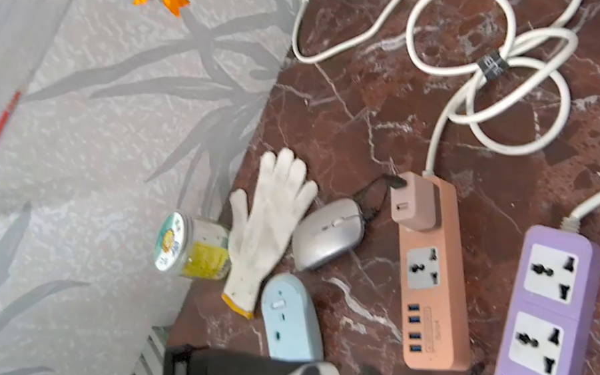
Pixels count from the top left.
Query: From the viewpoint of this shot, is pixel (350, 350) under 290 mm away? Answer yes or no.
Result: No
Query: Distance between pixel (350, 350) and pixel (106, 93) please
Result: 456 mm
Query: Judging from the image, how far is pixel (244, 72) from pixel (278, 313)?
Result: 386 mm
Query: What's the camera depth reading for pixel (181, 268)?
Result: 644 mm
